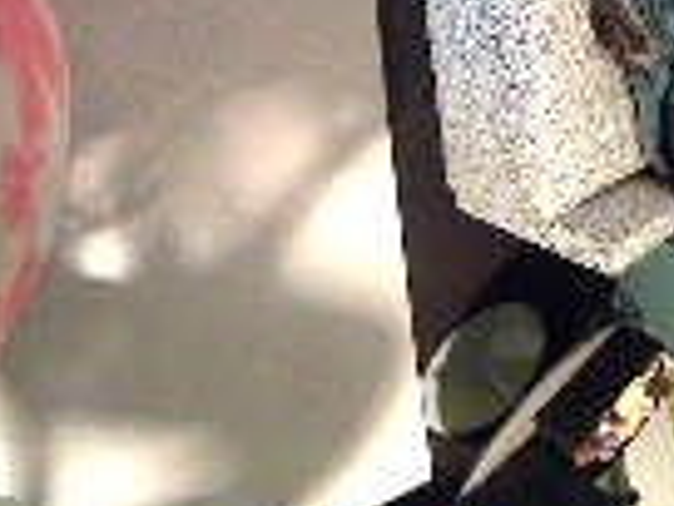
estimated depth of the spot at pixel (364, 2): 132 millimetres.
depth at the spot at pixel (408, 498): 1593 millimetres.
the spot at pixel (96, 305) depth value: 142 millimetres.
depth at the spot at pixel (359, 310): 183 millimetres.
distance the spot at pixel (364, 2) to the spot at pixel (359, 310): 140 millimetres.
